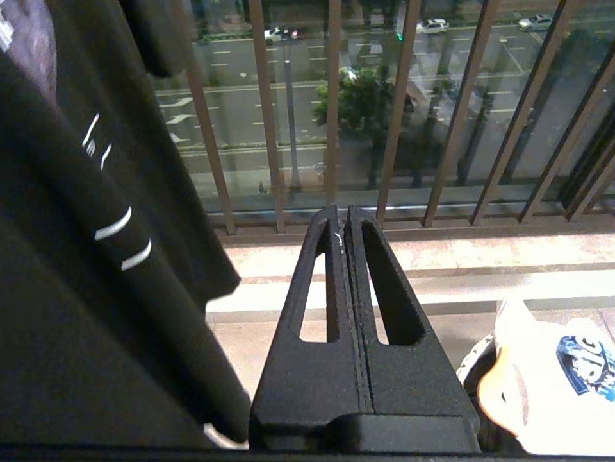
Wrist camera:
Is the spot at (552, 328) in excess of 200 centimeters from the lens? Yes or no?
No
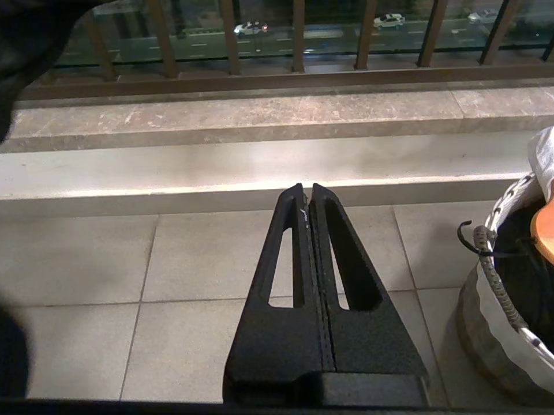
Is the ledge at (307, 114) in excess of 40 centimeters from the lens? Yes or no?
Yes
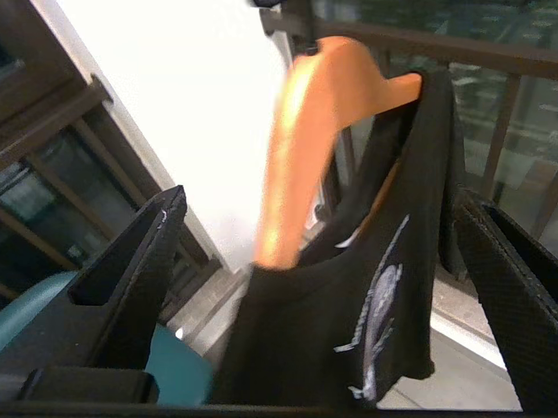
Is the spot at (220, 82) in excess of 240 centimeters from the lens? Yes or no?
No
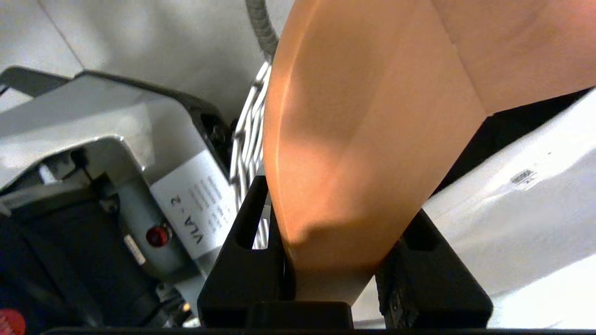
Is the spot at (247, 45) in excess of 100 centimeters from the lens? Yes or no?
No
